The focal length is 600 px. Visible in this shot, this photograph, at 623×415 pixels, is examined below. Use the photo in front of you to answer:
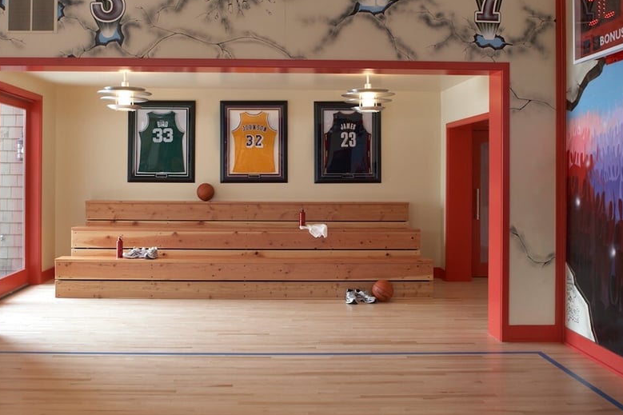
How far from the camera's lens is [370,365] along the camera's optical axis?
177 inches

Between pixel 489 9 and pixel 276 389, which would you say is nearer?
pixel 276 389

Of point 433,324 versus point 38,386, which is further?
point 433,324

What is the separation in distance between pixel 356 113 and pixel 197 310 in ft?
11.9

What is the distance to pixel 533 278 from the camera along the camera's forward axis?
521 cm

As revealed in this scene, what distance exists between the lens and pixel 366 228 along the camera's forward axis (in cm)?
788

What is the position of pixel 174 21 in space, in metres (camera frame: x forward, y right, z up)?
(4.72, -1.12, 1.53)

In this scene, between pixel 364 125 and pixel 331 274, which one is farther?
pixel 364 125

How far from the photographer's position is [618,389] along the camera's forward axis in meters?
4.17

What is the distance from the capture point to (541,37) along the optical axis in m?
5.11

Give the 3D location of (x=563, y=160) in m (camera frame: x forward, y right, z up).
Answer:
(5.18, 2.07, 0.40)

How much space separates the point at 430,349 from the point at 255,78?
365 cm

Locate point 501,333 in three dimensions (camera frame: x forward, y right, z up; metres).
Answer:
(5.22, 1.55, -1.03)

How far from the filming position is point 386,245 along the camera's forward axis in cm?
744

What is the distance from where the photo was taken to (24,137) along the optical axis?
7.07 m

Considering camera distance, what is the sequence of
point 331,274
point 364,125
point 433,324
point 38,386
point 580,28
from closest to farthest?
point 38,386 → point 580,28 → point 433,324 → point 331,274 → point 364,125

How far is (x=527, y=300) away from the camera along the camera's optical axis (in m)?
5.22

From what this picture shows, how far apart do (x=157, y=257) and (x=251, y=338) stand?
242 cm

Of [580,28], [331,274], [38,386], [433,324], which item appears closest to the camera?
[38,386]

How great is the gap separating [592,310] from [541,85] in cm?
184

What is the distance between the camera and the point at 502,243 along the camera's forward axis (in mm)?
5163

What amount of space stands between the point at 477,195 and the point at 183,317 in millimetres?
4445

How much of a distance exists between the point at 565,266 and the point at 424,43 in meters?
2.17
